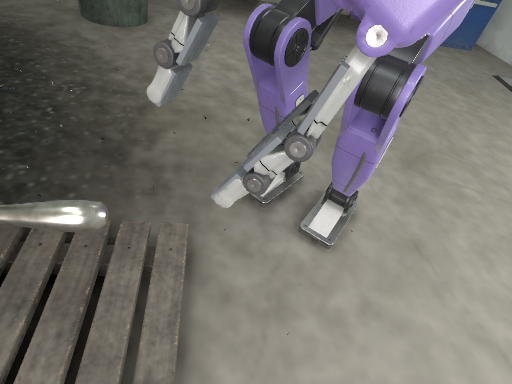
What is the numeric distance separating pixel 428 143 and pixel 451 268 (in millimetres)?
660

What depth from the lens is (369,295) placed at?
0.76 meters

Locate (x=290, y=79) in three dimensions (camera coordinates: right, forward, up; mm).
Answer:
(66, 620, 216)

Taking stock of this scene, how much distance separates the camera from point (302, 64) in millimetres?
624

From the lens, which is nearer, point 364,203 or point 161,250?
point 161,250

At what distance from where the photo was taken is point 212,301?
2.224ft

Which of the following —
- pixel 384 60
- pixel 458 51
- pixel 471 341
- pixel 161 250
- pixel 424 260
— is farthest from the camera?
pixel 458 51

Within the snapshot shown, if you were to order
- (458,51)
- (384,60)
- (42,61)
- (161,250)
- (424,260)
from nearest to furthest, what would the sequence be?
(384,60)
(161,250)
(424,260)
(42,61)
(458,51)

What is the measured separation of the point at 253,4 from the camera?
95.47 inches

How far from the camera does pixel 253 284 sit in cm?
72.4

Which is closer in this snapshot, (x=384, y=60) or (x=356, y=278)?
(x=384, y=60)

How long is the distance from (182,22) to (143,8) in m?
1.83

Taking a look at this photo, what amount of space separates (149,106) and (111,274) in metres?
0.74

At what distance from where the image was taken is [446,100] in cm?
172.8

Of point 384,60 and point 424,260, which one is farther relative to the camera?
point 424,260

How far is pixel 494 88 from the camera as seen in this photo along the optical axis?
2.02 metres

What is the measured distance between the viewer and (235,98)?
1328 millimetres

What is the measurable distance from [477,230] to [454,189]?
189mm

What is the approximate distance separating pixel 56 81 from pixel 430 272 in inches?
54.22

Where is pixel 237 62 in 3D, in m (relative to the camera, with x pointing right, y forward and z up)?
(-0.092, 1.595, 0.641)

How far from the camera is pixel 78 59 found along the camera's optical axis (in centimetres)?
132.8

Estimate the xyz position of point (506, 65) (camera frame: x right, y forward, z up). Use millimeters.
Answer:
(1912, 2462, 966)

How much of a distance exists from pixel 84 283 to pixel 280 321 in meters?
0.39
